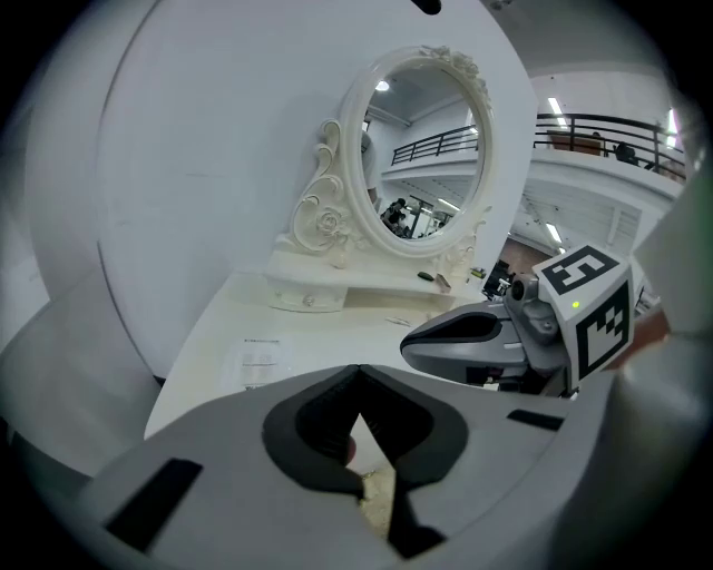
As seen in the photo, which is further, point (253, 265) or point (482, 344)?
point (253, 265)

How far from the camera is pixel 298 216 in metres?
0.37

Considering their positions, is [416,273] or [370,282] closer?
[370,282]

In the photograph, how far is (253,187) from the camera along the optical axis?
1.117 ft

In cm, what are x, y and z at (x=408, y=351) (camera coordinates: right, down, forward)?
(4.7, 6.1, 14.2)

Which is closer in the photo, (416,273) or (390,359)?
(390,359)

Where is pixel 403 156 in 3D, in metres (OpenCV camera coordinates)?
(1.621, -4.354, 4.805)

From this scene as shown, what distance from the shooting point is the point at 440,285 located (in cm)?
49.0

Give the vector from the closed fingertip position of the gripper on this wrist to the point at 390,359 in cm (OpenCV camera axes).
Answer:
(5.8, 9.1, 19.6)

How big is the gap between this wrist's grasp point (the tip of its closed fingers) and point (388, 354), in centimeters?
23.1

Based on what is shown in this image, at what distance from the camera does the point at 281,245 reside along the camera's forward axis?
15.37 inches

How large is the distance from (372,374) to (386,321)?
33.7 cm

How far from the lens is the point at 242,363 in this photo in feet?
0.69

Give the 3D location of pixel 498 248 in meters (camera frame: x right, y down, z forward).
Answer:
(0.672, -0.168, 0.648)

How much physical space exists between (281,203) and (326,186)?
0.406 ft

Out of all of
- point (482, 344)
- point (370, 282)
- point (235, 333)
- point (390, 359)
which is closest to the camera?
point (482, 344)

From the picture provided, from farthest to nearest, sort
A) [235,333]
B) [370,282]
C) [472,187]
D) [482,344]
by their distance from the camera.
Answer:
[472,187] → [370,282] → [235,333] → [482,344]

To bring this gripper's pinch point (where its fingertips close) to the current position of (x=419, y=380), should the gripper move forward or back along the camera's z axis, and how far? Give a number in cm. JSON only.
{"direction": "back", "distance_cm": 2.8}

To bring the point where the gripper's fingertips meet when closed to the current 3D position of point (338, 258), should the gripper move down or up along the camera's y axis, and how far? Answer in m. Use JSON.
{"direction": "up", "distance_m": 0.115}

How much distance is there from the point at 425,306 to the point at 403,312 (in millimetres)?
116

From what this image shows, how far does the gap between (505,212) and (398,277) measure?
0.62 m

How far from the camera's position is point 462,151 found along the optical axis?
9.329 feet

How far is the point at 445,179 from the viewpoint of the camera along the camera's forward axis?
363.7 centimetres

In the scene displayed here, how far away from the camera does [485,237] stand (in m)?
0.57

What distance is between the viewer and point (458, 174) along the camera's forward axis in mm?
3051

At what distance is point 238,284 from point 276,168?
301 mm

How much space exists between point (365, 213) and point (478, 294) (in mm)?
535
